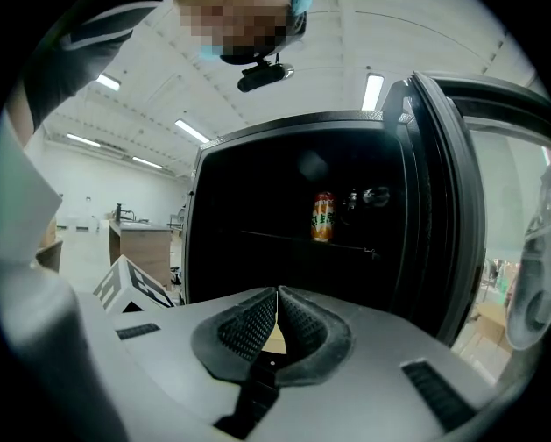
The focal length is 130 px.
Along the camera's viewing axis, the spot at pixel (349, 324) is 2.0 inches out.
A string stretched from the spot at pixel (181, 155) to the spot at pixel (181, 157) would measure 4.8 inches.
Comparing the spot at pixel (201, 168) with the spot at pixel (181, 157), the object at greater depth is the spot at pixel (181, 157).
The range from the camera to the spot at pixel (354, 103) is 64.1 inches.
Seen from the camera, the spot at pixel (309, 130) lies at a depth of 6.1 inches.
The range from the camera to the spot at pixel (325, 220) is 12.3 inches.
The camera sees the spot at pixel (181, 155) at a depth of 143.8 inches.
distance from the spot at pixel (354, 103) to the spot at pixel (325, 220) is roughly 106.5 inches
